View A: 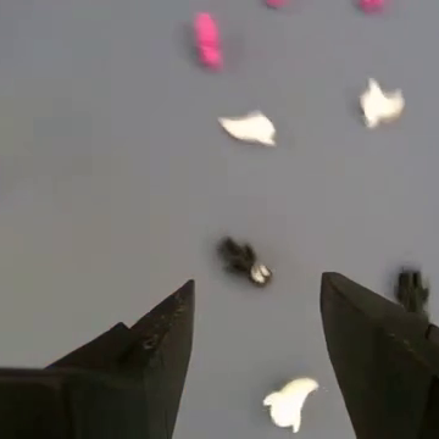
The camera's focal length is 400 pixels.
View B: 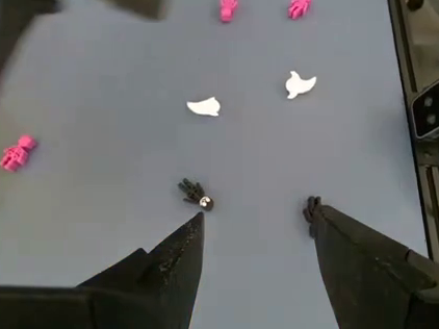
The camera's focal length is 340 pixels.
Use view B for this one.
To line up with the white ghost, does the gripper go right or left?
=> Right.
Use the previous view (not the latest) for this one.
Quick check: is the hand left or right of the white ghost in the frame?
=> Left.
